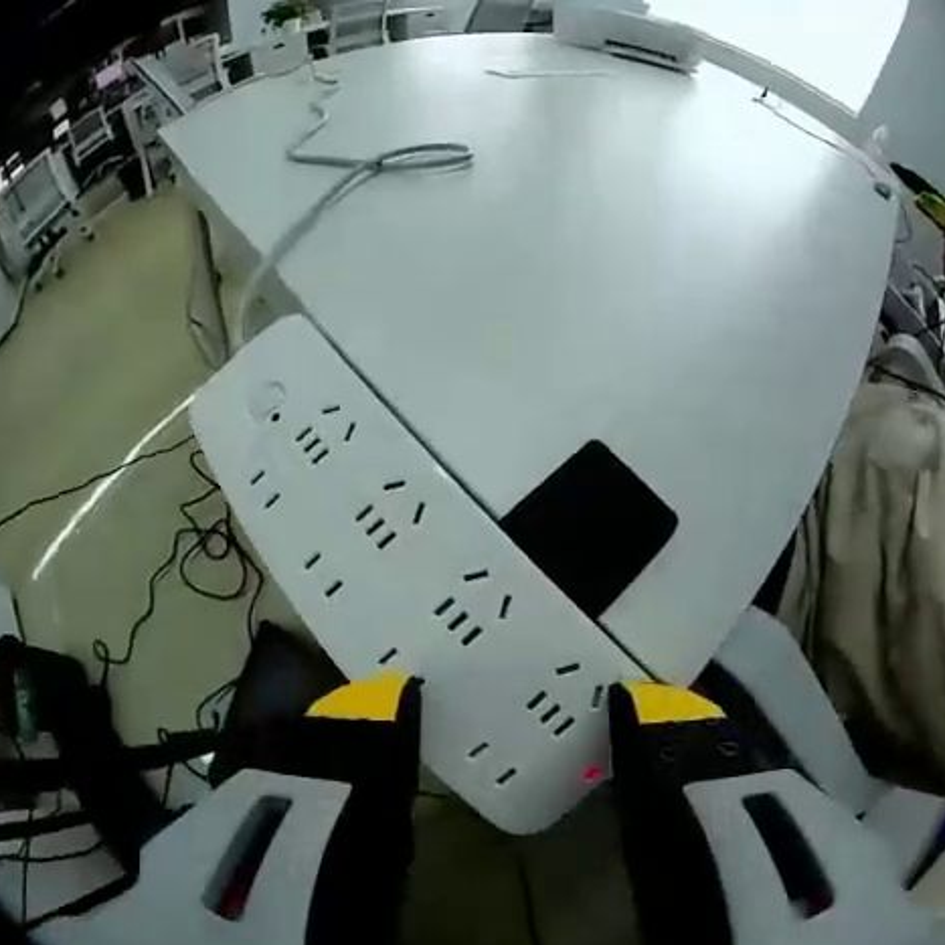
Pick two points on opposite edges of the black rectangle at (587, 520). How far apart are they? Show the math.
True size ≈ 4.9 cm
Opposite edges: (547, 480), (638, 571)
Size in pixels = √((638 - 547)² + (571 - 480)²) = 129 px
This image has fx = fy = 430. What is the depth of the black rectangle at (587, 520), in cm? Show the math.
Depth = focal length · true size / size in pixels = 430 · 4.9 / 129 = 16.3 cm
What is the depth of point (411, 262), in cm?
20.4
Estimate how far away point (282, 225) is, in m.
0.217
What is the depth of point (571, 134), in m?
0.304
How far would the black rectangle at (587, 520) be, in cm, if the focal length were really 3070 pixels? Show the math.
Depth = focal length · true size / size in pixels = 3070 · 4.9 / 129 = 116.6 cm
